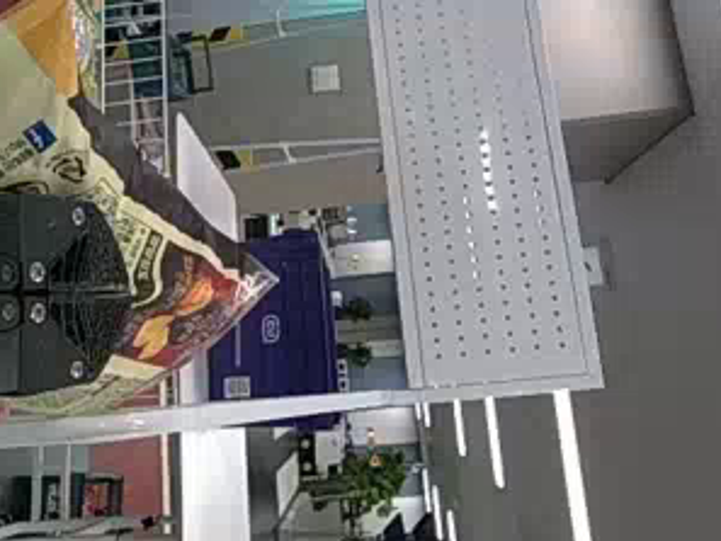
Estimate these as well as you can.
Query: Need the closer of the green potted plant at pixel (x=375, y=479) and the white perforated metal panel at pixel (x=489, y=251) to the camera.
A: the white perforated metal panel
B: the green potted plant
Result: A
